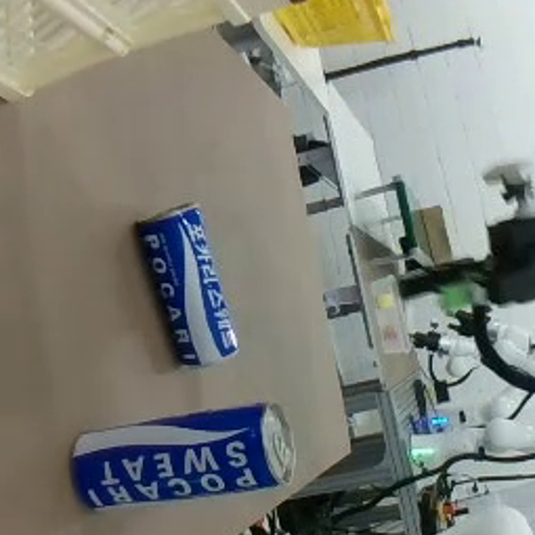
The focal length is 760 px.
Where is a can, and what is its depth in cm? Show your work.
Position in the image: (219, 452)
Edge pixels: (176, 417), (188, 498)
Apparent size = sqrt((188 - 176)**2 + (498 - 417)**2) = 82 px
Real size ~ 4.9 cm
Depth = focal length * real size / apparent size = 760 * 4.9 / 82 = 45.4 cm
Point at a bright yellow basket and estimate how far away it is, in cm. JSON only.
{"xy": [345, 11], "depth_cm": 130.7}
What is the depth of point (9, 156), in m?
0.439
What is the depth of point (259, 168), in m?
1.001
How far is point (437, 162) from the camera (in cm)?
437.4
